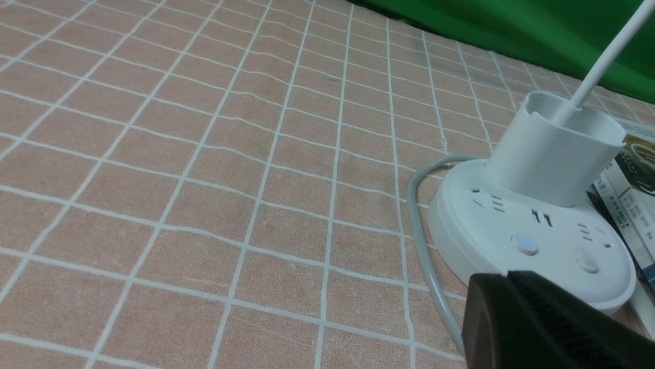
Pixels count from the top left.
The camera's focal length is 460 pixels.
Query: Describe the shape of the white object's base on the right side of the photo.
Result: It is a rounded, disc-like shape with curved edges.
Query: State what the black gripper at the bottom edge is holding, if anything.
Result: The gripper does not appear to be holding anything.
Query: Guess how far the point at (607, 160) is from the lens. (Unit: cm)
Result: Maybe 30.8 centimeters.
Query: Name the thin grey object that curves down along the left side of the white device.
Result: A grey cable
